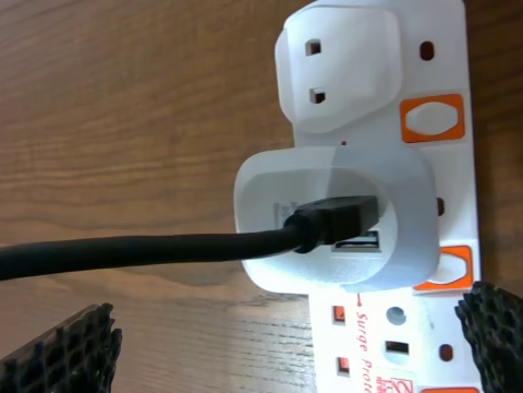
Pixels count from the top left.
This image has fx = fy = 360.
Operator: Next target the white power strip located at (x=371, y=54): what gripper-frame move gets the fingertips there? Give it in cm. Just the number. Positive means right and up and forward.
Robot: +3.4, +6.4, +6.4
